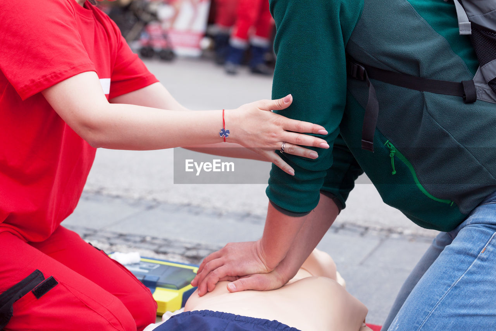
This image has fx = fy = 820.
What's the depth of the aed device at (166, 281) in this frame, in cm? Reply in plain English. The camera is separated from the aed device at (166, 281) by 180.0 centimetres.
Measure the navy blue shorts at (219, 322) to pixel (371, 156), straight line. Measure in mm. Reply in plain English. The actual distance between the navy blue shorts at (219, 322) and pixel (371, 156) is close to 378 millimetres.
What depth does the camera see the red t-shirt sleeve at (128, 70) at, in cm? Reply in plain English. The red t-shirt sleeve at (128, 70) is at a depth of 167.7 centimetres.
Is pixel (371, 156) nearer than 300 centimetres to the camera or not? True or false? True
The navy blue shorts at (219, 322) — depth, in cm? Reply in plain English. The navy blue shorts at (219, 322) lies at roughly 126.6 centimetres from the camera.
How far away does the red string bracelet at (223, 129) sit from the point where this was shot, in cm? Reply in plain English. The distance from the camera to the red string bracelet at (223, 129) is 133.1 centimetres.
